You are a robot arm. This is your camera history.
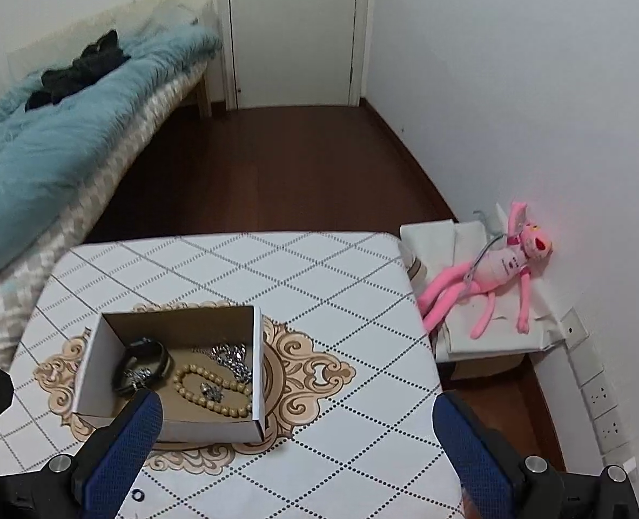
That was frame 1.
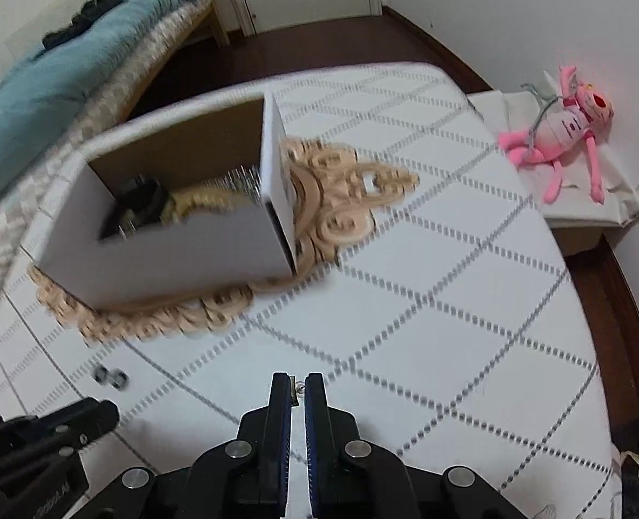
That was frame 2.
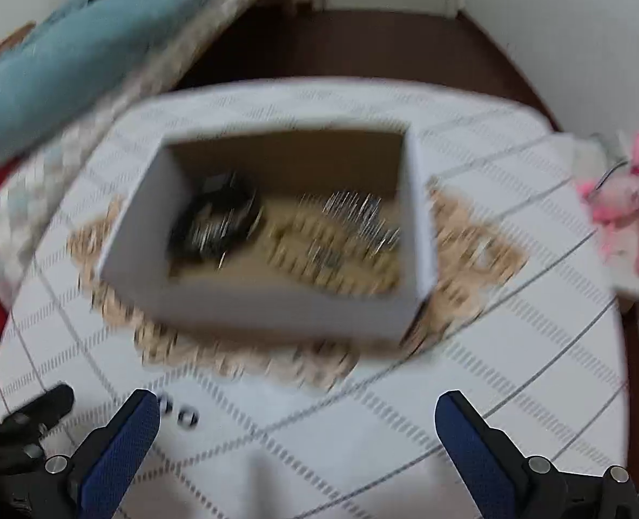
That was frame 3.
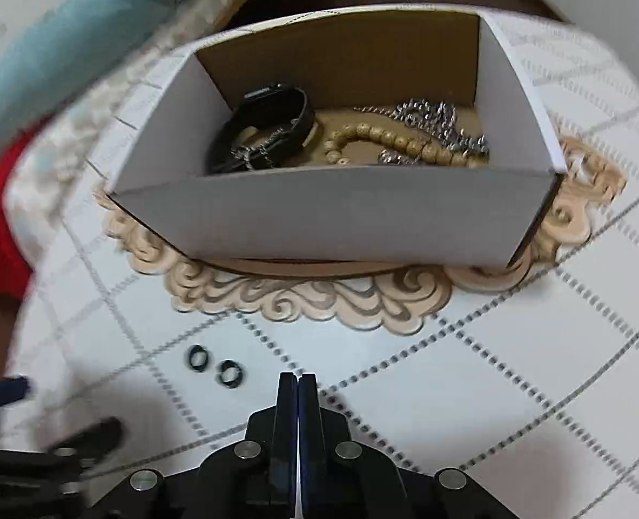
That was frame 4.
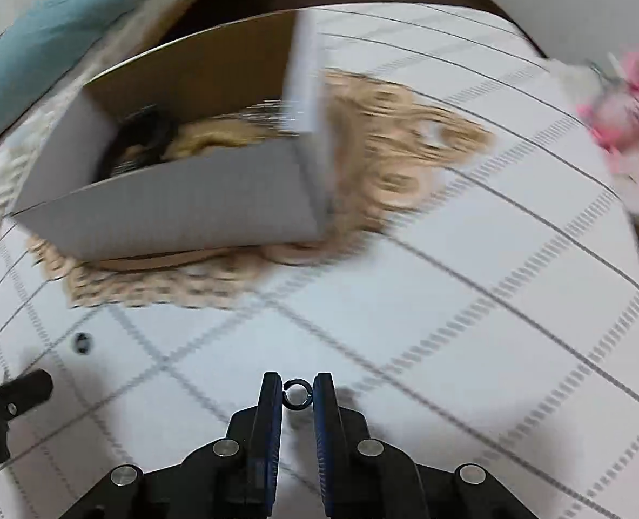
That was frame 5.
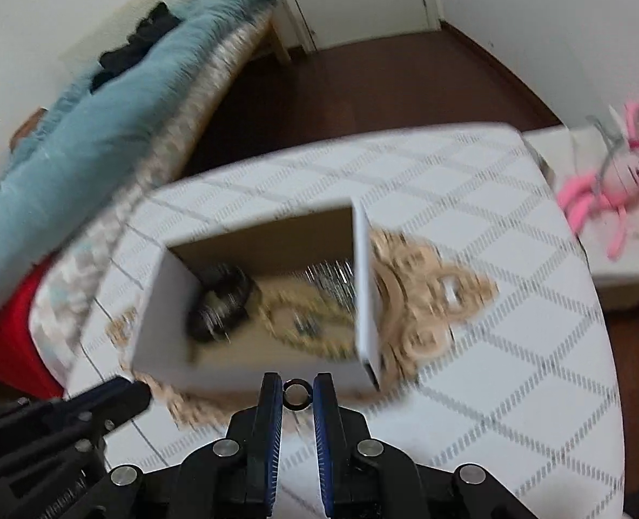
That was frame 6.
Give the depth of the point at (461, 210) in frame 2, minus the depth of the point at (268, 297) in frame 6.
-6.8 centimetres.
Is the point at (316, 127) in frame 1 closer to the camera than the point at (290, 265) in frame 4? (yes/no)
No.
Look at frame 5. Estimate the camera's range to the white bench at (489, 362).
12.8 centimetres.
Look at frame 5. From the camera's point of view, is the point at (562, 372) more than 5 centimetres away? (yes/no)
Yes.
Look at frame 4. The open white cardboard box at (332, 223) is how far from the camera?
13.3 centimetres.
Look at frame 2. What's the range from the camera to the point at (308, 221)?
24.4 centimetres.
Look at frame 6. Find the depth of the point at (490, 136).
35.1 centimetres.
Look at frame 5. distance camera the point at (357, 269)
15.7 centimetres.
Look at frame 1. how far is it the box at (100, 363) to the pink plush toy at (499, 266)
83.4 centimetres.
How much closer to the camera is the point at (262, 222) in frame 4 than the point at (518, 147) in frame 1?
64.4 centimetres.
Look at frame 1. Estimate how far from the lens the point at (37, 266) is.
43.6 centimetres.
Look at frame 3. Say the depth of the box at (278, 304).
16.3 centimetres.
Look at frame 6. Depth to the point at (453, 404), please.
20.3 centimetres.
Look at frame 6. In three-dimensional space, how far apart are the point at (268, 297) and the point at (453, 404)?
18.3 centimetres.
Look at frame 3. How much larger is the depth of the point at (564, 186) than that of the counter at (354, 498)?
11.0 centimetres.
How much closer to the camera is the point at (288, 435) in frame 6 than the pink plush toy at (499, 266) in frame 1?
52.8 centimetres.
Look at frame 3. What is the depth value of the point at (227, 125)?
33.4 centimetres.
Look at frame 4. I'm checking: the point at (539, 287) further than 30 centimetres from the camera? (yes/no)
No.
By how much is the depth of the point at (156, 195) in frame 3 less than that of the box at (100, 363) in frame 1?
6.8 centimetres.
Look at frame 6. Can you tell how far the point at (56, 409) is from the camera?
10.3 centimetres.
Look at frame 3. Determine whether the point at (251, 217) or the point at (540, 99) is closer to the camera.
The point at (251, 217).
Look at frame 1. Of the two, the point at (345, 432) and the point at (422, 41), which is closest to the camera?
The point at (345, 432).
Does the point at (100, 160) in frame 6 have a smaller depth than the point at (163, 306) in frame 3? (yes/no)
No.
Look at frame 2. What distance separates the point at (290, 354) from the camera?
18.9 centimetres.
